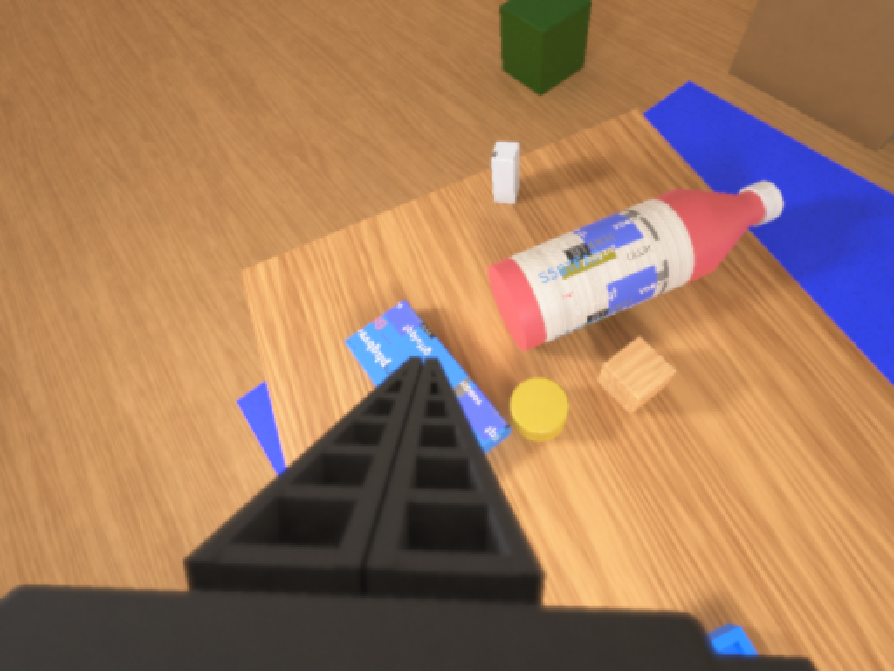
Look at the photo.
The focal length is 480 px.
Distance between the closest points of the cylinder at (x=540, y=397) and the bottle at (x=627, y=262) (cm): 2.1
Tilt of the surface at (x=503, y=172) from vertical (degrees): 0
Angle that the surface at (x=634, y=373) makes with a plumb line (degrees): 90
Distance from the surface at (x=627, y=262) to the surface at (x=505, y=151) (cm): 14.6
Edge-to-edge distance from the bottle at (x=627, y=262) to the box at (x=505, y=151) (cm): 7.9
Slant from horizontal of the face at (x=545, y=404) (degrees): 0
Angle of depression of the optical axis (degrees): 63
